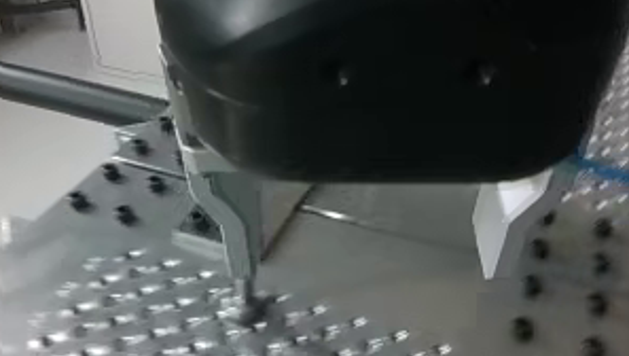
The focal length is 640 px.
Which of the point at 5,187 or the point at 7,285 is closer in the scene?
the point at 7,285

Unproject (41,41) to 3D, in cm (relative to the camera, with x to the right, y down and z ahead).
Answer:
(-89.6, -44.5, 217.3)

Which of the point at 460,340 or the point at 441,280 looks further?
the point at 441,280

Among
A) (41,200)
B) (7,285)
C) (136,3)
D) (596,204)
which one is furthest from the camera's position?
(136,3)

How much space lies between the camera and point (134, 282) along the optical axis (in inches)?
12.17

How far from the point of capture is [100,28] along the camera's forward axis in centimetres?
191.4

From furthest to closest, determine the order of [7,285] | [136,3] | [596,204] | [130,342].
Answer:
[136,3]
[596,204]
[7,285]
[130,342]

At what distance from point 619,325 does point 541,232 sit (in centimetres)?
6.9

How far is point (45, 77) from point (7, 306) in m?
0.293

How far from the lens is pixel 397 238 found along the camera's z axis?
34.1 cm

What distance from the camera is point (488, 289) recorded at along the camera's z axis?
0.311m

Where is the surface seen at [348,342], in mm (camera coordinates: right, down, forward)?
(15, 73, 282)

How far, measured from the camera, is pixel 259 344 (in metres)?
0.280

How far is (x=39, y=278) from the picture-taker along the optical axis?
310mm

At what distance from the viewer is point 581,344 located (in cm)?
28.3

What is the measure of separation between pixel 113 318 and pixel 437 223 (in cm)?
17.5

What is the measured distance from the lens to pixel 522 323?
11.37 inches

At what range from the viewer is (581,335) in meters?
0.288

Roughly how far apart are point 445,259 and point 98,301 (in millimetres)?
172

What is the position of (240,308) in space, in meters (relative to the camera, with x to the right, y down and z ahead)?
(-0.034, 0.059, 0.291)

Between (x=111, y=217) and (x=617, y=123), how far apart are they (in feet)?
1.101

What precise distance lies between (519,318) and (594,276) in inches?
2.32

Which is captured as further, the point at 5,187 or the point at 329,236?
the point at 5,187
